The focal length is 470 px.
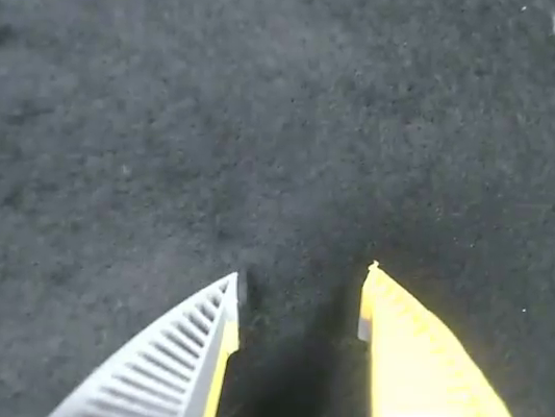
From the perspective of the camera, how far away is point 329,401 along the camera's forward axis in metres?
0.139

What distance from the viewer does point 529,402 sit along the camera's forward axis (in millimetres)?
154

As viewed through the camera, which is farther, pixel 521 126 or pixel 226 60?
pixel 521 126

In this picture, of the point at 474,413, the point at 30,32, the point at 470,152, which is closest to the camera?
the point at 474,413

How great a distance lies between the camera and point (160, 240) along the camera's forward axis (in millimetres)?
124

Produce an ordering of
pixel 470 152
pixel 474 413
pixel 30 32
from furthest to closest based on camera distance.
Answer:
pixel 470 152 → pixel 30 32 → pixel 474 413

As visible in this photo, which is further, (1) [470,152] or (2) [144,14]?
(1) [470,152]

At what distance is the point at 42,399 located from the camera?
0.395 feet

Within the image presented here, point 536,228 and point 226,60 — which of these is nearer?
point 226,60

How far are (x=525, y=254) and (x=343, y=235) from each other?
0.060m

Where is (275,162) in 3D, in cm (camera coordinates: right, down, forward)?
(-0.1, -1.3, 12.9)

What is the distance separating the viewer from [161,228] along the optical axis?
0.124m

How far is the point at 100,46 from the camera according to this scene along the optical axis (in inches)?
4.60

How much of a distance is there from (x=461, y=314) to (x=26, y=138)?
0.131 m

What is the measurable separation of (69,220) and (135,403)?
56 mm

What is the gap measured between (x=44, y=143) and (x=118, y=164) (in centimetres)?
1.8

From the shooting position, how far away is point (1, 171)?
0.375 feet

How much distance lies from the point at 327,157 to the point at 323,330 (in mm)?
49

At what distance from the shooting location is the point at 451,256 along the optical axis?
0.469ft

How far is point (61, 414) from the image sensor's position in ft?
0.254

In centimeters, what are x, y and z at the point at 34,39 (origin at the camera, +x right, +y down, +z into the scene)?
(-5.8, -4.1, 11.3)

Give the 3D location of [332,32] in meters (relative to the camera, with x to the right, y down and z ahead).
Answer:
(0.015, -0.047, 0.129)

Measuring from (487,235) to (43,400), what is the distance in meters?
0.133
